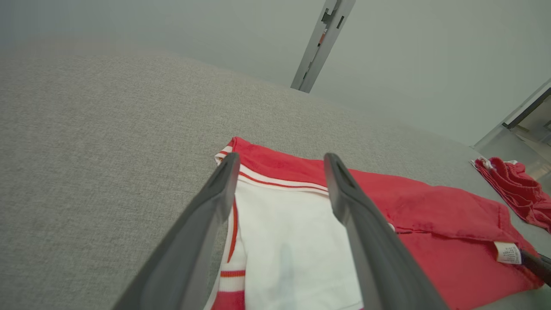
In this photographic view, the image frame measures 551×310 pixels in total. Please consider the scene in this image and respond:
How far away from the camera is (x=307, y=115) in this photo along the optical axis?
352mm

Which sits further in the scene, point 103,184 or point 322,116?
point 322,116

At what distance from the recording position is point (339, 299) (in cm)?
14.8

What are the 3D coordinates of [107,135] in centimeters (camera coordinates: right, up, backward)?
(-16.2, 1.1, -19.4)

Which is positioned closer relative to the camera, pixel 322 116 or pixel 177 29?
pixel 322 116

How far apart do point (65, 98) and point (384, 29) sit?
2.538 feet

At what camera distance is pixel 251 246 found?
0.495ft

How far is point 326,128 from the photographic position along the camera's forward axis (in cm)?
33.8

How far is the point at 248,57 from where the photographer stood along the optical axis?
65.7cm

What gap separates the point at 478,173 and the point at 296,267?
20.14 inches

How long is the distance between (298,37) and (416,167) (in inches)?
19.57

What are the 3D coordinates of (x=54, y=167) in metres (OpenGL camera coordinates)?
(-0.178, -0.016, -0.157)

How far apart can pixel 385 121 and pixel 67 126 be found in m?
0.516

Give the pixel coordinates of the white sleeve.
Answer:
(284,232)

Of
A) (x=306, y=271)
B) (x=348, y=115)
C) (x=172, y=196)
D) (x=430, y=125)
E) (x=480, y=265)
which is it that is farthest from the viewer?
(x=430, y=125)

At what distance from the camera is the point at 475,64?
0.743 meters

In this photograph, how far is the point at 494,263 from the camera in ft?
0.801

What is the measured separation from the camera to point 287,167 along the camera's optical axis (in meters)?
0.227
